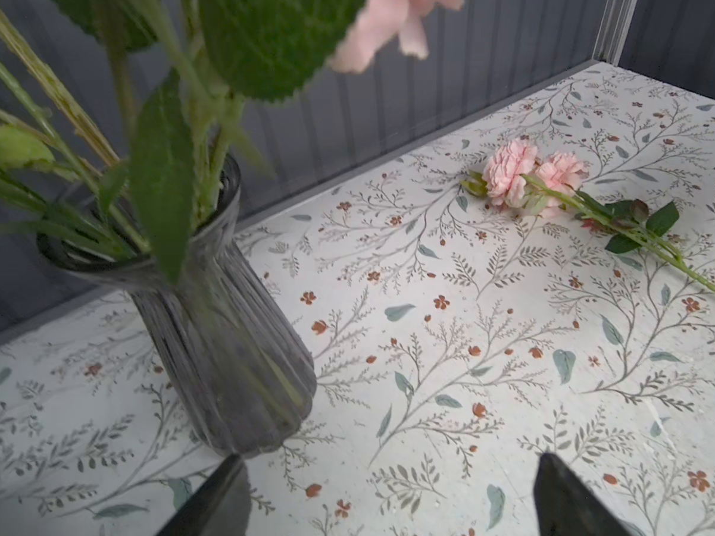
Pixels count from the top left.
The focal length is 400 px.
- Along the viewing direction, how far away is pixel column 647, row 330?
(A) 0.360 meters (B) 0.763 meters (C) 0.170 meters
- (A)
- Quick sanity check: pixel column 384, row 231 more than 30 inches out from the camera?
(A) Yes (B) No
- (B)
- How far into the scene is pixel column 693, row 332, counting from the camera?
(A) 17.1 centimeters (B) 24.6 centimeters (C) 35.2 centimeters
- (C)
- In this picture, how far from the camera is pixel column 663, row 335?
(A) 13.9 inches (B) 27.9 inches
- (A)
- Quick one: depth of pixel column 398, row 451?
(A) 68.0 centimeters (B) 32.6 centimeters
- (B)
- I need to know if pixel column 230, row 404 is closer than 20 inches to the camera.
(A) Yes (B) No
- (A)
